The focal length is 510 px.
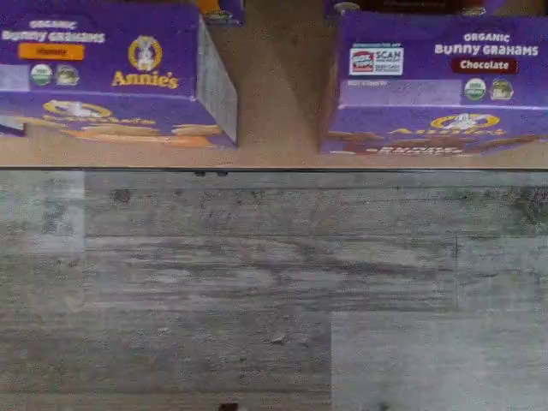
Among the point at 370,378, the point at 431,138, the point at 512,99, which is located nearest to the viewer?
the point at 512,99

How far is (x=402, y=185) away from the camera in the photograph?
51.5cm

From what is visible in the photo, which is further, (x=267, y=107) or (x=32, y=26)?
(x=267, y=107)

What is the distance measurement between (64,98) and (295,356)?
1.143 ft

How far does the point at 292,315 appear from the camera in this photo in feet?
1.695

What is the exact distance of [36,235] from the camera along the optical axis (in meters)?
0.523

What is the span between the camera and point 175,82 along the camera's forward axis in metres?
0.249

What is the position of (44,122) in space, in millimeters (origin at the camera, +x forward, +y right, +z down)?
(336, -153, -59)

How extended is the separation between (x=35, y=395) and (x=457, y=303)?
432mm

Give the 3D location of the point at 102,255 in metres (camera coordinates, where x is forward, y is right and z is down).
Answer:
(0.521, -0.180, 0.041)

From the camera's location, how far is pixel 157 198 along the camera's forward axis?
52.1 cm

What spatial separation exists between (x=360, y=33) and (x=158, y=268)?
347mm

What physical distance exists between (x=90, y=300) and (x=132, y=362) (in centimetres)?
7.5

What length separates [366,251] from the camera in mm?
516

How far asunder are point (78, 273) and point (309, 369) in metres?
0.251

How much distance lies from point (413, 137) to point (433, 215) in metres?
0.208

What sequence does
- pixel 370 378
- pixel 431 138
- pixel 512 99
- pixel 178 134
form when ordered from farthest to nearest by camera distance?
pixel 370 378 > pixel 178 134 > pixel 431 138 > pixel 512 99

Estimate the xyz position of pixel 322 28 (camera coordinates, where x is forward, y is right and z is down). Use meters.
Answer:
(0.447, 0.035, -0.160)

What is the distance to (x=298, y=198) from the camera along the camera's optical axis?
51.8 centimetres

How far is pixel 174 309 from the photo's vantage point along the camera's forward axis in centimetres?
51.9

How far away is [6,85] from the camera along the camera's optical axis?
252 mm

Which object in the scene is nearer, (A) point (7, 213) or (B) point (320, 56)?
(B) point (320, 56)

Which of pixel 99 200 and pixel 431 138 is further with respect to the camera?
pixel 99 200
